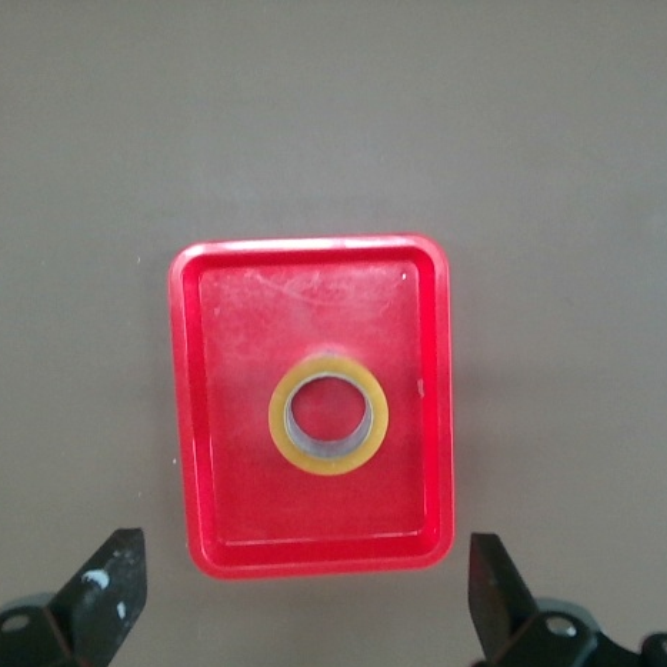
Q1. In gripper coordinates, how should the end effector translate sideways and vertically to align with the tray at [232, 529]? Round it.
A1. Shift 11 cm left and 18 cm down.

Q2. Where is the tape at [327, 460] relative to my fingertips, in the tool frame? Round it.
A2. Move the gripper 1 cm left, 9 cm down and 35 cm forward.

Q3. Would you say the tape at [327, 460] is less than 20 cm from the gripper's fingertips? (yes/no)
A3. no

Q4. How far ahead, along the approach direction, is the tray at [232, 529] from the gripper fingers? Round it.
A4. Around 39 cm forward.

